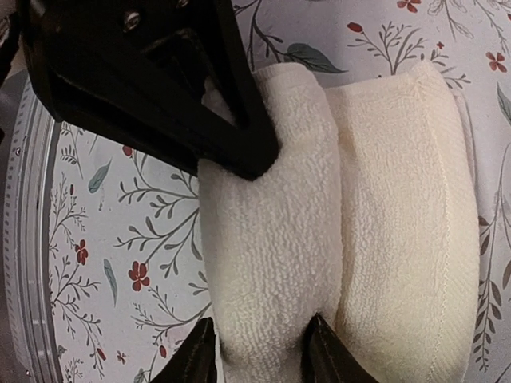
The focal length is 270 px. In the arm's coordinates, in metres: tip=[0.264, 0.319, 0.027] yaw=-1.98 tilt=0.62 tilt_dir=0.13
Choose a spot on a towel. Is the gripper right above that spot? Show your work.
Towel: pixel (396, 291)
Where the gripper would land: (260, 328)
Gap right in the image ~ 0.050 m
Gap up in the image ~ 0.013 m
Image right, in the arm's axes = (cos(yaw), sin(yaw)) = (cos(-1.98), sin(-1.98)) = (-0.398, -0.917)
Image up, in the arm's axes = (-sin(yaw), cos(yaw)) = (0.917, -0.398)
Move = gap right * image right + gap up * image up = 0.050 * (-0.398, -0.917) + 0.013 * (0.917, -0.398) = (-0.008, -0.051) m
New position = tip + move = (0.264, 0.319) + (-0.008, -0.051) = (0.256, 0.268) m
Length of the move = sqrt((-0.008)**2 + (-0.051)**2) = 0.052 m
Lined up (within 0.02 m)? 0.052 >= 0.02, so no
